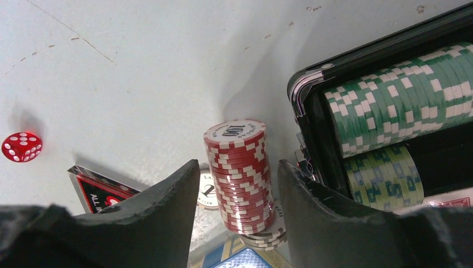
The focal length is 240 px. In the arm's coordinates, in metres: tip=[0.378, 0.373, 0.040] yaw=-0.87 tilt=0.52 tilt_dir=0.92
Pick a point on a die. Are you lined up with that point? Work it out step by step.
Die: at (22, 146)
Going straight down, the gripper lands at: (237, 163)
Offset right in the picture ≈ -0.170 m
Offset up in the picture ≈ -0.003 m
Picture right, in the arm's axes = (cos(yaw), sin(yaw)) = (cos(-0.87), sin(-0.87)) = (0.645, -0.764)
Picture up, in the arm's axes = (-sin(yaw), cos(yaw)) = (0.764, 0.645)
Move = offset right × picture right + offset up × picture up = -0.170 × (0.645, -0.764) + (-0.003) × (0.764, 0.645) = (-0.112, 0.128) m
Goal = tip + move = (0.378, 0.373) + (-0.112, 0.128) = (0.266, 0.501) m
Length of the move = √((-0.112)² + 0.128²) = 0.170 m
Lined up (within 0.02 m)? 0.170 ≥ 0.02, so no
